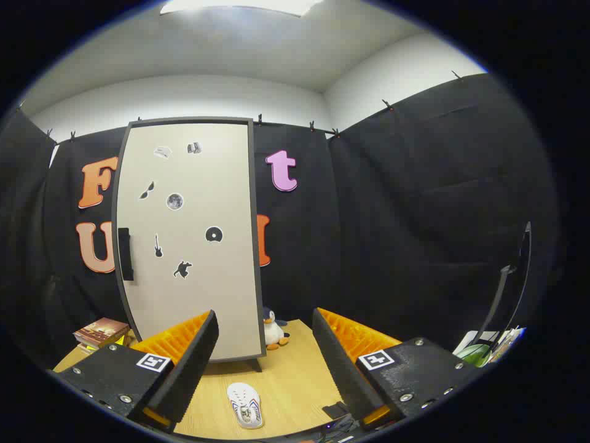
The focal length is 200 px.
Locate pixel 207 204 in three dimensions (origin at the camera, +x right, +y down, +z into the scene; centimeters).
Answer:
(-21.0, -4.9, 45.2)

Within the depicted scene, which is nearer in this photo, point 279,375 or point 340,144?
point 279,375

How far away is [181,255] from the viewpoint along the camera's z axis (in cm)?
41.6

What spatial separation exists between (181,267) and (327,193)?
99.4cm

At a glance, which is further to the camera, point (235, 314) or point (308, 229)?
point (308, 229)

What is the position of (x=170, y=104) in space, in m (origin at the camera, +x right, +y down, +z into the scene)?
(-0.875, -1.028, 1.044)

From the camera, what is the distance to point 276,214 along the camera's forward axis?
108.4 cm

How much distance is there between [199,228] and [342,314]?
43.97 inches

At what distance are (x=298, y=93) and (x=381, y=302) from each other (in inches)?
80.92

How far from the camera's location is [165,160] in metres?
0.41

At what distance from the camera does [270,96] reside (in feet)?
4.71

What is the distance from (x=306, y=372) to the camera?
1.626ft

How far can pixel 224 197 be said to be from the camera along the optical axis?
47.1cm

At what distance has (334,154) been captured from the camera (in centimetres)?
129.5

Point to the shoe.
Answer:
[244, 404]

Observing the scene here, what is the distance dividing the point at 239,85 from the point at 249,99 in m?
0.24

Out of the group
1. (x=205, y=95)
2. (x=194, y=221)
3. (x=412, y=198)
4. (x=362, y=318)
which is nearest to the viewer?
(x=194, y=221)

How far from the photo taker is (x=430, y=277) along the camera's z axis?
28.92 inches
